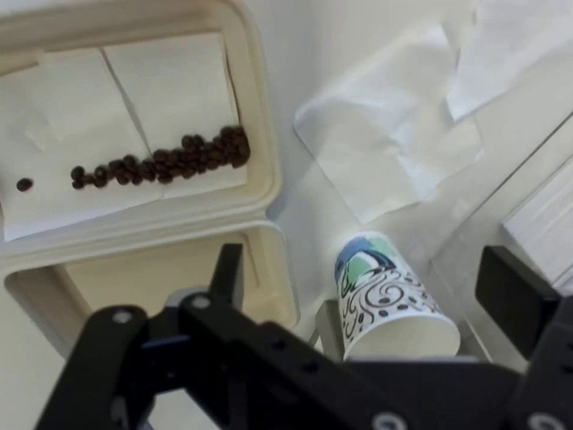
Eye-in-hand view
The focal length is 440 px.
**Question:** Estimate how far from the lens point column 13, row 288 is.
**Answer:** 340 millimetres

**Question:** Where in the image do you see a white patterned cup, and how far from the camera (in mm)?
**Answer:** column 393, row 292, 327 millimetres

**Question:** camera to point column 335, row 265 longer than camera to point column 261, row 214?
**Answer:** yep

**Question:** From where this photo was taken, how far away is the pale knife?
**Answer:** not found

